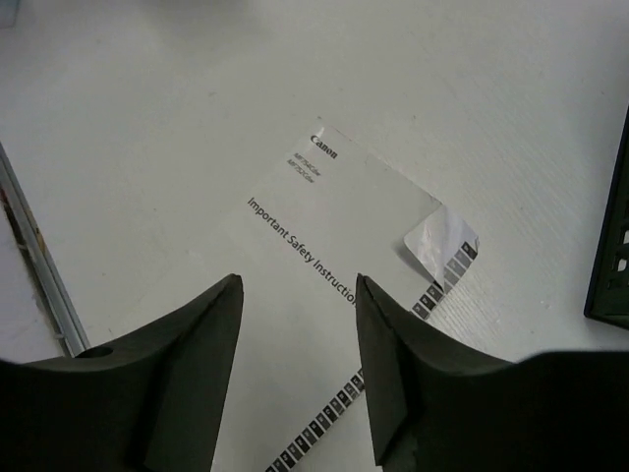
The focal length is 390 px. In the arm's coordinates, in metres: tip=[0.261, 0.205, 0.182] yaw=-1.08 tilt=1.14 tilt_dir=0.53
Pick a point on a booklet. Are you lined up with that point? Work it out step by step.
Booklet: pixel (332, 215)
Going straight down, the gripper lands at: (325, 312)
Offset right in the image ≈ 0.007 m
Offset up in the image ≈ 0.077 m
Image right, in the arm's axes = (cos(yaw), sin(yaw)) = (cos(-1.08), sin(-1.08)) = (0.471, -0.882)
Image up, in the arm's axes = (-sin(yaw), cos(yaw)) = (0.882, 0.471)
Move = offset right × image right + offset up × image up = 0.007 × (0.471, -0.882) + 0.077 × (0.882, 0.471) = (0.071, 0.030) m
New position = tip + move = (0.261, 0.205) + (0.071, 0.030) = (0.332, 0.235) m
Length of the move = √(0.071² + 0.030²) = 0.077 m
Lined up (within 0.02 m)? 0.077 ≥ 0.02, so no
